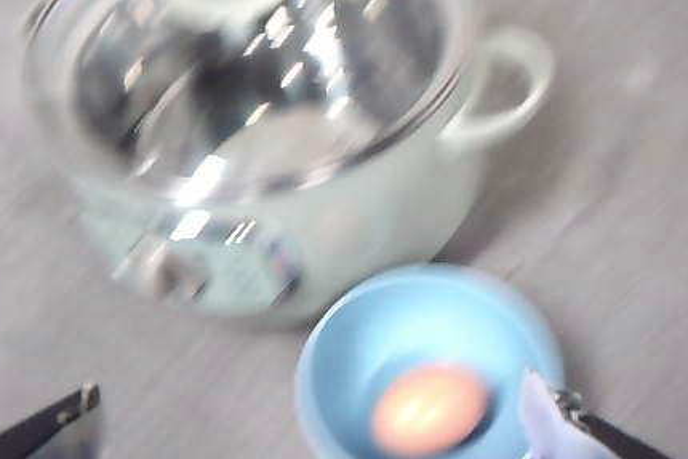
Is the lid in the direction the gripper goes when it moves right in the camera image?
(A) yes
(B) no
(B)
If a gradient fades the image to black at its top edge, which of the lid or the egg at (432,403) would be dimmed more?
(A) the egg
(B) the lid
(B)
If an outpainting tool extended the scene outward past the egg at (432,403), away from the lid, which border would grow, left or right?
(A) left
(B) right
(B)
